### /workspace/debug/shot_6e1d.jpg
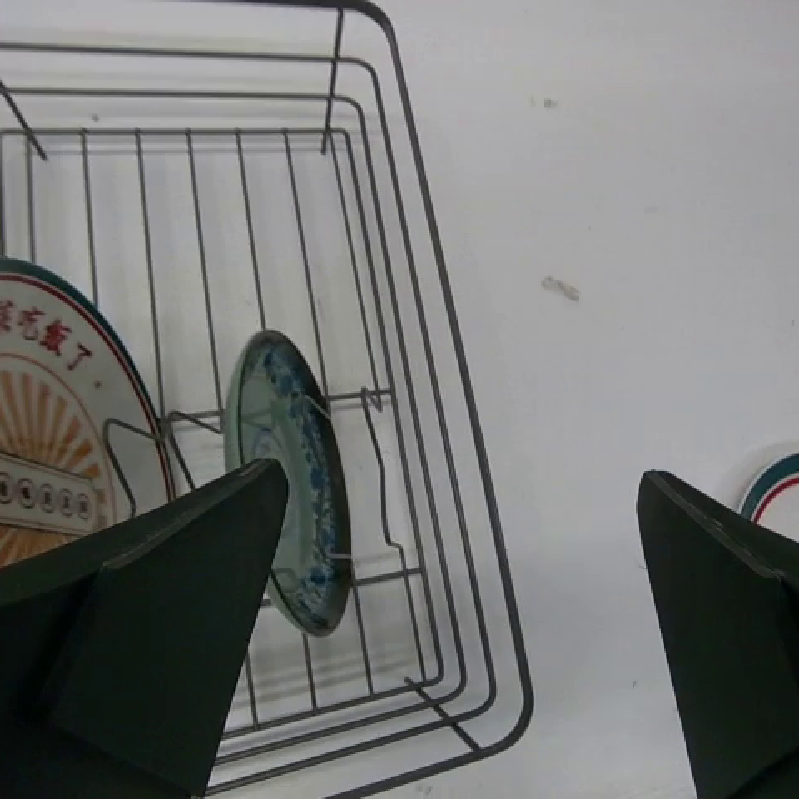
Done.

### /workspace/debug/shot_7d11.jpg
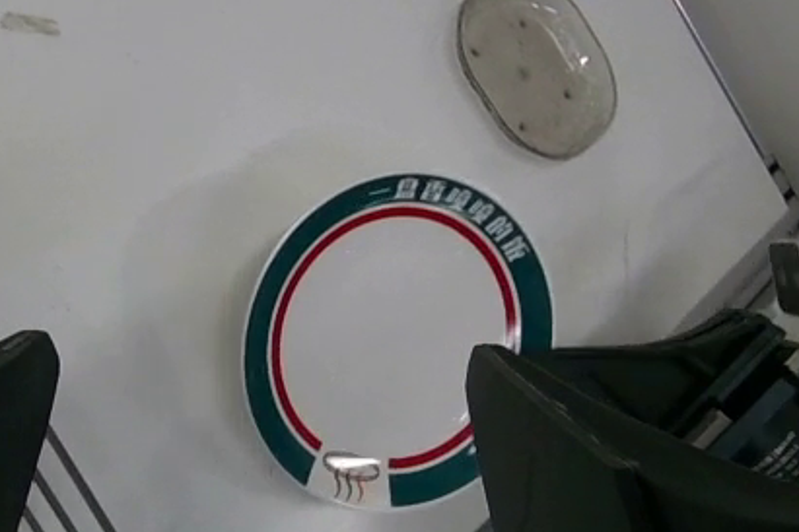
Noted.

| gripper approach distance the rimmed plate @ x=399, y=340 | 18.0 centimetres |
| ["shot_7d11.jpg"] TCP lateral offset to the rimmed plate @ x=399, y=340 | Right by 7.2 centimetres |
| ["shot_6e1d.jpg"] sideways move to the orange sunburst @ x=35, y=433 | Left by 18.6 centimetres |
